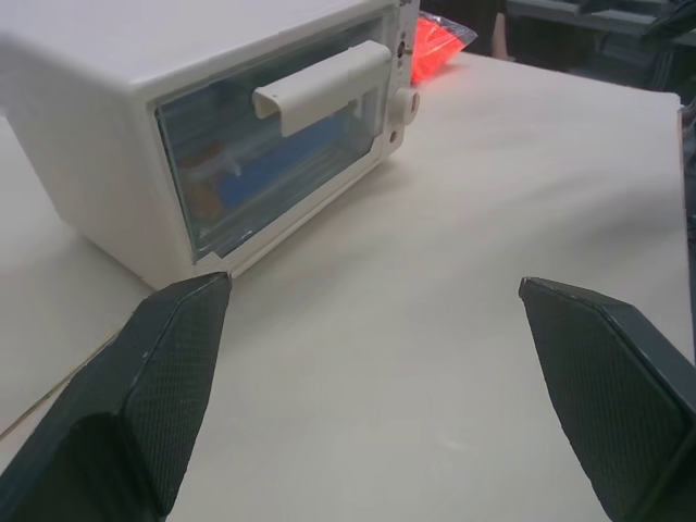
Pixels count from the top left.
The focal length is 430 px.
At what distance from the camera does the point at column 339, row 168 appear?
384 mm
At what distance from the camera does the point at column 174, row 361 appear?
70 mm
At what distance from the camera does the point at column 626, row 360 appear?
66 mm
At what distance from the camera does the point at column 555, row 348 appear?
88 mm
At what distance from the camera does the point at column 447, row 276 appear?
360 mm
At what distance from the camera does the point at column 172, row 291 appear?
82 mm
